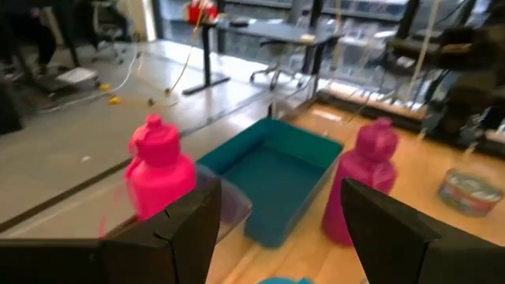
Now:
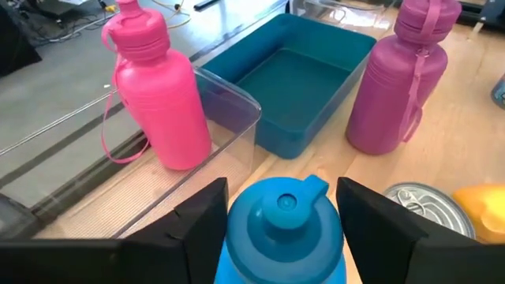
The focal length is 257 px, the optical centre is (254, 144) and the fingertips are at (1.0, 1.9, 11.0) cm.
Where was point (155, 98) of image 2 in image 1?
[161, 193]
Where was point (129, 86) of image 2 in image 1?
[140, 181]
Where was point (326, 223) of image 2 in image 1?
out of view
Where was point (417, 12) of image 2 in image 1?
[369, 140]
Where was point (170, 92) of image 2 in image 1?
[173, 189]
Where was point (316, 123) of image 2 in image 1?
[296, 217]
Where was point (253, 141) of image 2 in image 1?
[242, 233]
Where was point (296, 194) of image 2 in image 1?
out of view
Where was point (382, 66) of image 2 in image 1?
[348, 173]
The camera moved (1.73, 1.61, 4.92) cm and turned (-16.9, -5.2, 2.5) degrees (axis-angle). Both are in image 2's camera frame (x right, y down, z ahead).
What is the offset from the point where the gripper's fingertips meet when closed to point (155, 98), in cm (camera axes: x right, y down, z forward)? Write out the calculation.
Same point in image 1: (161, 193)
Lens distortion: small
Without the rotation = (161, 193) rotated by (16.9, 5.2, -2.5) degrees = (188, 120)
Parallax in x = 188 − 155 = 33 px
Pixels from centre = 188 − 254 = -66 px
Depth = (focal length × move right − pixels from centre × move ahead) / parallax = (257 × 1.73 − (-66) × 4.92) / 33 = (444.61 − (-324.72)) / 33 = 769.33 / 33 = 23.3 cm
Right of the camera ≈ -9.1 cm
Down from the camera ≈ -4.3 cm
Offset = (right, down, depth) − fingertips = (-9.1, -4.3, 23.3) − (1.0, 1.9, 11.0) = (-10.1, -6.2, 12.3) cm
Would closing now pinch that exact spot? no
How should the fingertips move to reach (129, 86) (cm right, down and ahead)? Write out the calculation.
Same point in image 1: (140, 181)
Lens distortion: small
Without the rotation = (140, 181) rotated by (16.9, 5.2, -2.5) degrees = (167, 109)
Parallax in x = 167 − 129 = 38 px
Pixels from centre = 167 − 254 = -87 px
Depth = (focal length × move right − pixels from centre × move ahead) / parallax = (257 × 1.73 − (-87) × 4.92) / 38 = (444.61 − (-428.04)) / 38 = 872.65 / 38 = 23.0 cm
Right of the camera ≈ -11.3 cm
Down from the camera ≈ -5.3 cm
Offset = (right, down, depth) − fingertips = (-11.3, -5.3, 23.0) − (1.0, 1.9, 11.0) = (-12.3, -7.2, 12.0) cm
Would closing now pinch that exact spot? no
